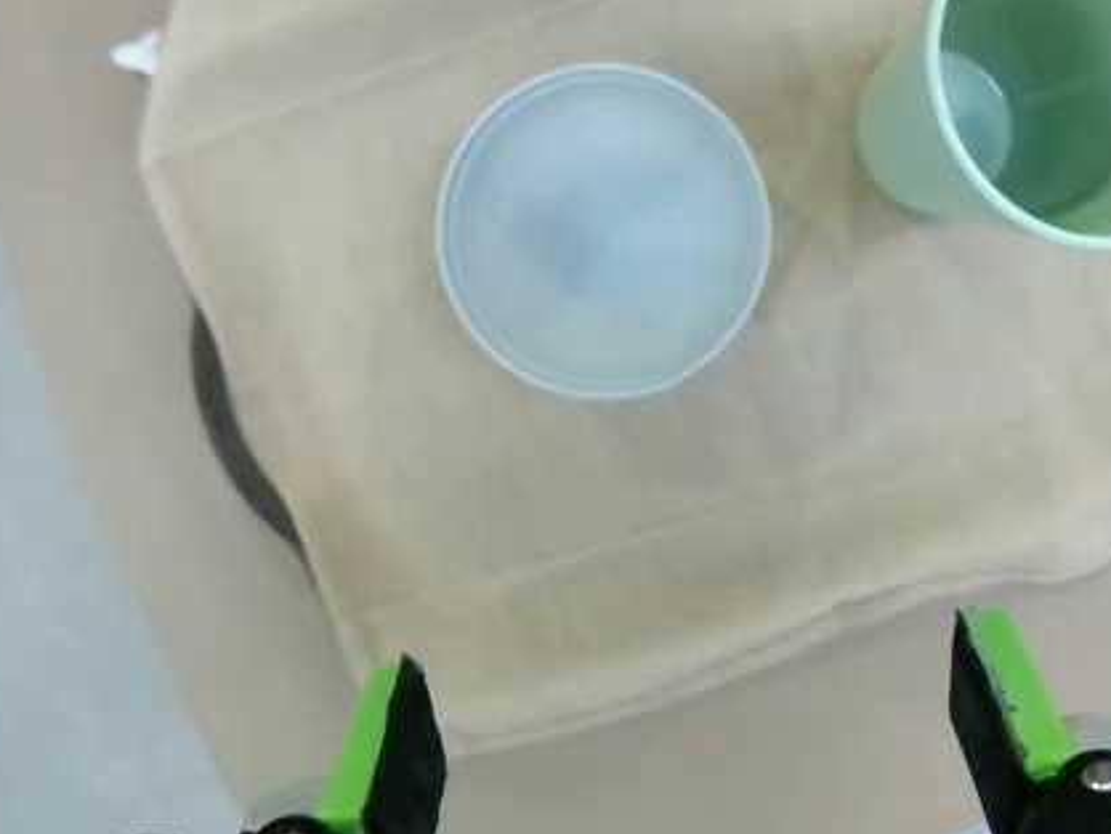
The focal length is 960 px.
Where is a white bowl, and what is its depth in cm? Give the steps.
Pixel: (607, 232)
Edges: (604, 65), (604, 399)
Apparent size = 399 − 65 = 334 px
Physical size ≈ 12.2 cm
Depth = focal length × physical size / apparent size = 960 × 12.2 / 334 = 35.1 cm
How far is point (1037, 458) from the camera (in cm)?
38.5
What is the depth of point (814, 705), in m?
0.405
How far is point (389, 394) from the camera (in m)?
0.370
